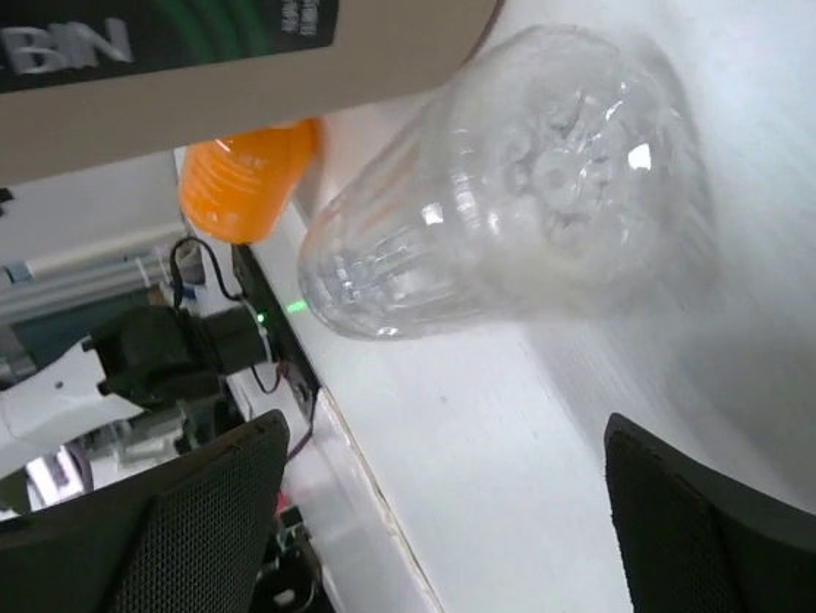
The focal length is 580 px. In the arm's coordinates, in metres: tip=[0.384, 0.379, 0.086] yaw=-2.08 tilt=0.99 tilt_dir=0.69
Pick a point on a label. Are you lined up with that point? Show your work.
Label: at (60, 43)
Spot straight below the gripper: (627, 345)
Error right in the picture: about -0.056 m
Error up in the picture: about 0.086 m
Picture right, in the arm's axes = (cos(yaw), sin(yaw)) = (cos(-2.08), sin(-2.08)) = (-0.487, -0.873)
Picture up, in the arm's axes = (-sin(yaw), cos(yaw)) = (0.873, -0.487)
Move = error right * picture right + error up * picture up = -0.056 * (-0.487, -0.873) + 0.086 * (0.873, -0.487) = (0.102, 0.007) m
Target = tip + move = (0.384, 0.379) + (0.102, 0.007) = (0.486, 0.386) m
Distance to move = sqrt(0.102^2 + 0.007^2) = 0.102 m
Lined up (within 0.02 m)? 0.102 >= 0.02, so no
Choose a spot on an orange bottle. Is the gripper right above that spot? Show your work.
Orange bottle: at (239, 179)
Spot straight below the gripper: (627, 345)
Error right in the picture: about -0.237 m
Error up in the picture: about 0.004 m
Picture right, in the arm's axes = (cos(yaw), sin(yaw)) = (cos(-2.08), sin(-2.08)) = (-0.487, -0.873)
Picture up, in the arm's axes = (-sin(yaw), cos(yaw)) = (0.873, -0.487)
Move = error right * picture right + error up * picture up = -0.237 * (-0.487, -0.873) + 0.004 * (0.873, -0.487) = (0.119, 0.205) m
Target = tip + move = (0.384, 0.379) + (0.119, 0.205) = (0.503, 0.584) m
Distance to move = sqrt(0.119^2 + 0.205^2) = 0.237 m
Lined up (within 0.02 m)? 0.237 >= 0.02, so no
